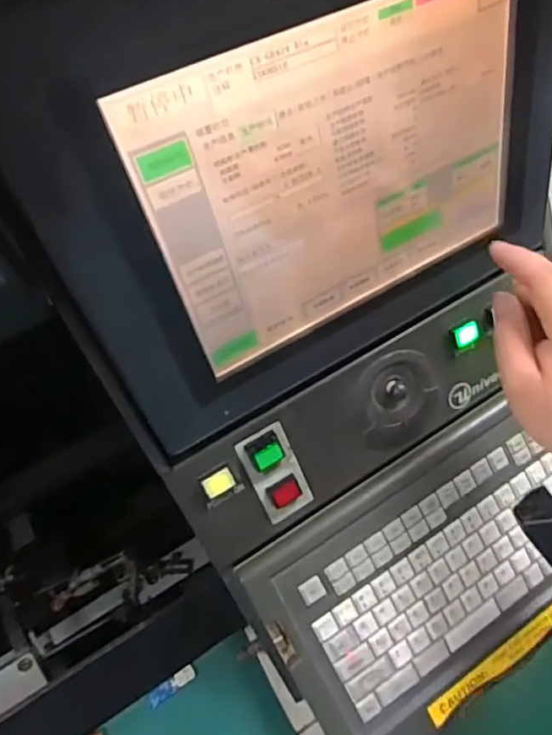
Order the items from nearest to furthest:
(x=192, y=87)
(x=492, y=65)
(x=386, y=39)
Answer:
1. (x=192, y=87)
2. (x=386, y=39)
3. (x=492, y=65)

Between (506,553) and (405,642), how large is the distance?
0.117 meters

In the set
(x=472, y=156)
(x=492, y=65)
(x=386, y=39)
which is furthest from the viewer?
(x=472, y=156)

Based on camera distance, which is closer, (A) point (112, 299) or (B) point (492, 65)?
(A) point (112, 299)

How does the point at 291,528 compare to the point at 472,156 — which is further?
the point at 291,528

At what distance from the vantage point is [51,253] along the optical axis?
0.905 ft

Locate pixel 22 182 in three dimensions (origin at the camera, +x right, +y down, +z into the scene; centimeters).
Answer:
(-10.7, -7.9, 24.8)

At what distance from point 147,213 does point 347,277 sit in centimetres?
14.8

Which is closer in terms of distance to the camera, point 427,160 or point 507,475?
point 427,160

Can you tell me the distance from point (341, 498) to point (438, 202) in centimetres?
24.5

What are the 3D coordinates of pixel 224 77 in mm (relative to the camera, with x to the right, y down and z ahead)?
(-24, -139, 268)

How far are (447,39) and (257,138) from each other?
0.129 meters

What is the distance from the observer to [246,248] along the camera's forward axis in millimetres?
332

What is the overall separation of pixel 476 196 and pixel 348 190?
119 millimetres

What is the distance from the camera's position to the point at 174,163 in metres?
0.282

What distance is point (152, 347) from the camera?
336mm

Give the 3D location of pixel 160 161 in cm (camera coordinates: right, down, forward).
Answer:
(-5.6, -10.1, 27.9)

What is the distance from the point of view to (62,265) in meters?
0.282

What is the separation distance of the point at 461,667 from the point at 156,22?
524mm

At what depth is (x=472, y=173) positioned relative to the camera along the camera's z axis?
15.17 inches

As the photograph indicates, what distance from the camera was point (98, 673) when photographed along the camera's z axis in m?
0.612

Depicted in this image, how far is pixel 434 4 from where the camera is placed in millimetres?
294

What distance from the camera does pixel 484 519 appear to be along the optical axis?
502 mm
